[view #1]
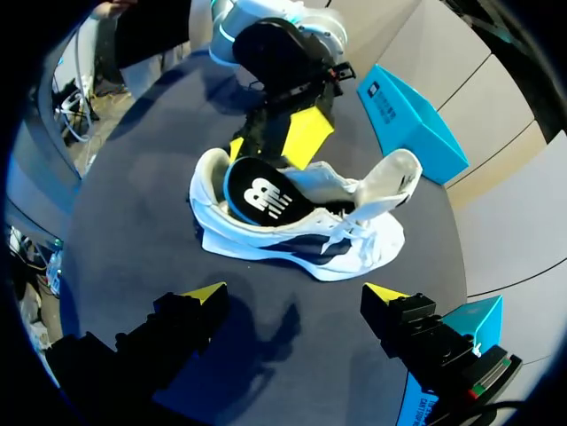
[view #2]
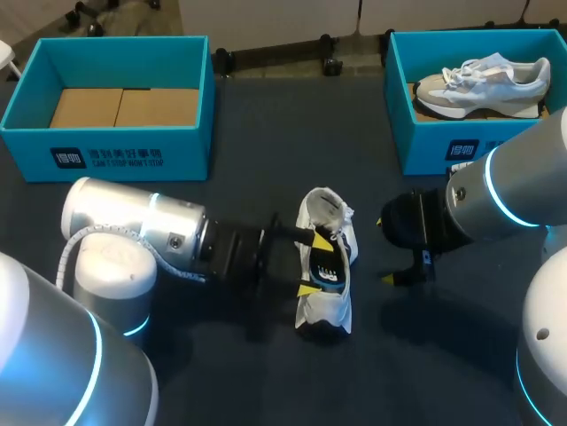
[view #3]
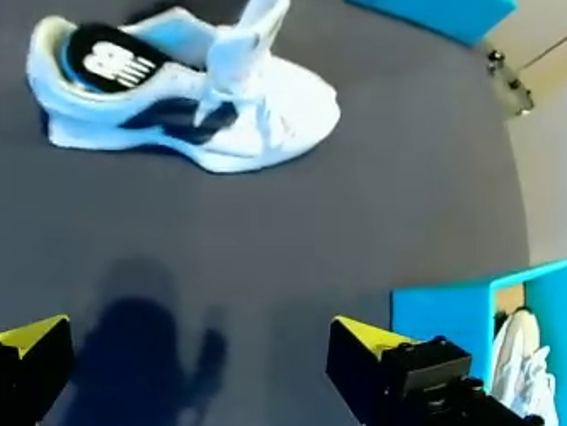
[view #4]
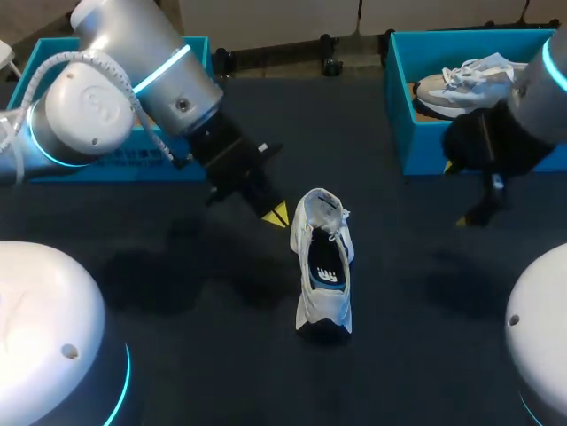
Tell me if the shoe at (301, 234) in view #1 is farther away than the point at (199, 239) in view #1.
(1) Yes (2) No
2
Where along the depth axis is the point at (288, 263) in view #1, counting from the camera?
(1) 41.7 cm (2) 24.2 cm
2
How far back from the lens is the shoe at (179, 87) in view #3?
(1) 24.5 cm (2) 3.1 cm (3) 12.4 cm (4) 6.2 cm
1
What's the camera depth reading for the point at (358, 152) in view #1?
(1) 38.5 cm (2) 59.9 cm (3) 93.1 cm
1
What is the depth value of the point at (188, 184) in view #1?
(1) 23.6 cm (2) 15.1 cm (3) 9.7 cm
1
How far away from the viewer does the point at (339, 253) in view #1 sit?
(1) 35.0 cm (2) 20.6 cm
2
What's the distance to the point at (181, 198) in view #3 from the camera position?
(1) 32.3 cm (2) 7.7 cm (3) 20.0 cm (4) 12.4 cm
1
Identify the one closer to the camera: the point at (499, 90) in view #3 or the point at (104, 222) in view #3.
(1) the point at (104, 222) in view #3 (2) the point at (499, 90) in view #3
1
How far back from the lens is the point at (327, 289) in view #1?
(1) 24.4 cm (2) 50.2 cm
1
